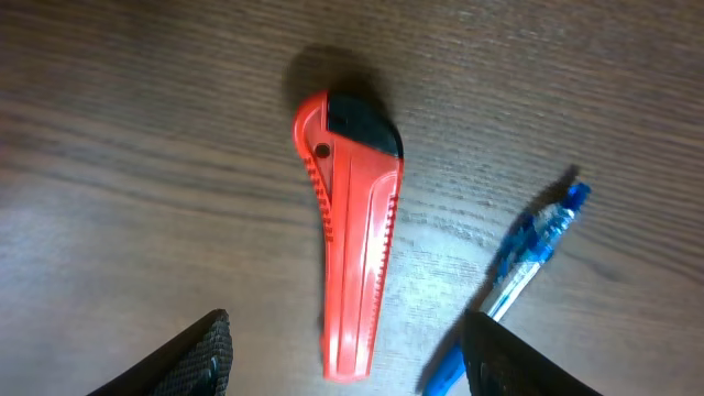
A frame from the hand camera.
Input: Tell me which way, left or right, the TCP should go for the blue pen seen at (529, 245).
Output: right
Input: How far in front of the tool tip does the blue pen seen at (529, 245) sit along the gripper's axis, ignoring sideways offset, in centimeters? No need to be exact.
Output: 5 cm
